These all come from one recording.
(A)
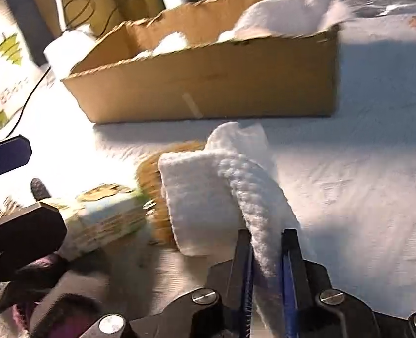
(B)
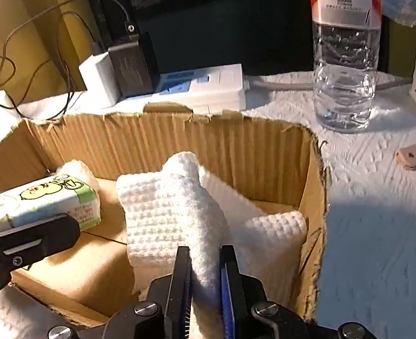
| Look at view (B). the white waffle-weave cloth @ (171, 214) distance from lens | 13.1 cm |
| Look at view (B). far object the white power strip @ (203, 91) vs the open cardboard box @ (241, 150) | the white power strip |
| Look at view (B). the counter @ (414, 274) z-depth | 13.6 cm |
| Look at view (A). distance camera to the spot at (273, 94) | 20.2 cm |
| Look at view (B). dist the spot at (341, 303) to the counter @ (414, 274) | 5.6 cm |
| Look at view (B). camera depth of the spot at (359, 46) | 18.6 cm |
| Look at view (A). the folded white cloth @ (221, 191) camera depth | 12.9 cm |
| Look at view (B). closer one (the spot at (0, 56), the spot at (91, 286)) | the spot at (91, 286) |
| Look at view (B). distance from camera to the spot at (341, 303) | 13.9 cm |
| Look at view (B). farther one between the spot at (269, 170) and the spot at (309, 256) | the spot at (269, 170) |
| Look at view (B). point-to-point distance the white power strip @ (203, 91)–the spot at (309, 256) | 22.6 cm |
